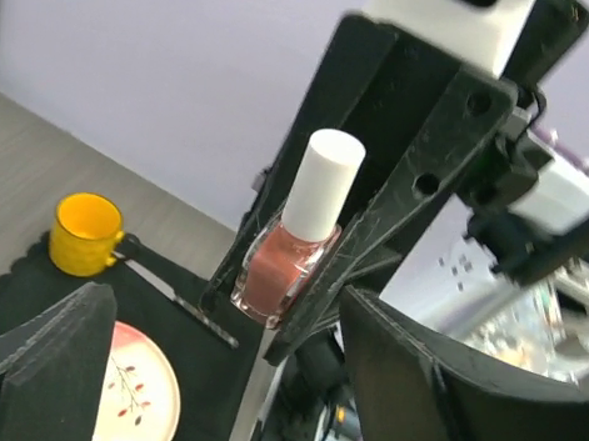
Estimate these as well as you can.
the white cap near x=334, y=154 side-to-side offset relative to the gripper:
right: 0.03m
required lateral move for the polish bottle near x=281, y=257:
right
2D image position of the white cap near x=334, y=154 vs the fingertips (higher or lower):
higher
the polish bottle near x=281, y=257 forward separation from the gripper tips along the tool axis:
0.01m
